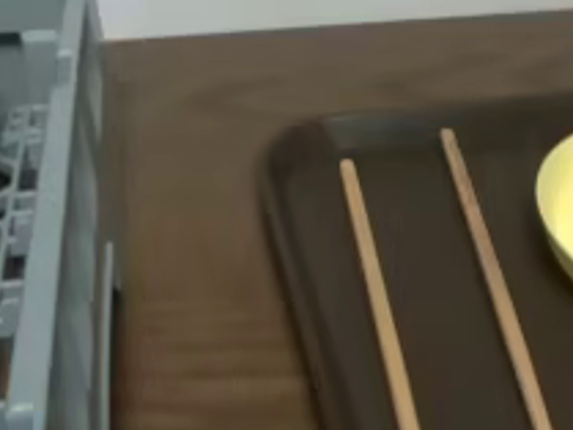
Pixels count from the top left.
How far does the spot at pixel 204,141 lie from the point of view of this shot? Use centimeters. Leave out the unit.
48.6

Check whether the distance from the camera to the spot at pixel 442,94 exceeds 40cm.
yes

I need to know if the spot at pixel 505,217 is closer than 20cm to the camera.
no

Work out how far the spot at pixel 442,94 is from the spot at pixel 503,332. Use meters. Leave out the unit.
0.211

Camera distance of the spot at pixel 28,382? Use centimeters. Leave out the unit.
19.4

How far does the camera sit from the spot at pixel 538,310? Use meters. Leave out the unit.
0.360

